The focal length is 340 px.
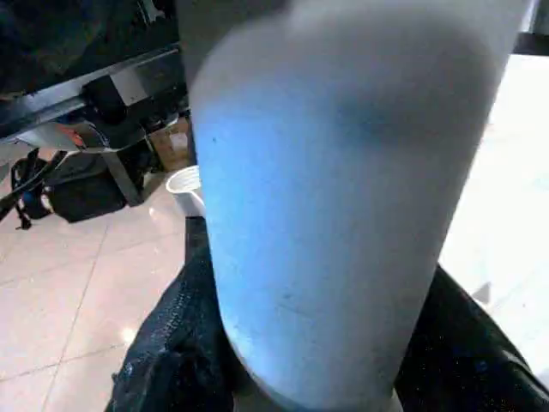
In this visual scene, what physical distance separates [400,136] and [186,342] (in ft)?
0.163

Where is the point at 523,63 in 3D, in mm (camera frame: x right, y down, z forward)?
(384, -224, 517)

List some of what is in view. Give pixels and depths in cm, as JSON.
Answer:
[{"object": "leg", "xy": [334, 215], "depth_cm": 4.8}]

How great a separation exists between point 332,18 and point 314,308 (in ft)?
0.141

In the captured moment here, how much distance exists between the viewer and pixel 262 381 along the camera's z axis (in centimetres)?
7.2

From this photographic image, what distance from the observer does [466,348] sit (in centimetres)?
6.4

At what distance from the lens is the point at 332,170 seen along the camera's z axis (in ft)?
0.145

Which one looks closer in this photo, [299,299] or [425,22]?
[425,22]

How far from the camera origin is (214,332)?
0.069 m

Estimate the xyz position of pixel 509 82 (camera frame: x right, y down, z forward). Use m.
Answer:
(0.348, -0.186, 0.497)

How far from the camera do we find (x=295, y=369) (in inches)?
2.61

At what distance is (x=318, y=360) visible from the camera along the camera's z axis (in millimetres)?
64

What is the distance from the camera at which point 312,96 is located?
0.132ft

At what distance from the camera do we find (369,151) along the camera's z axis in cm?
4.3
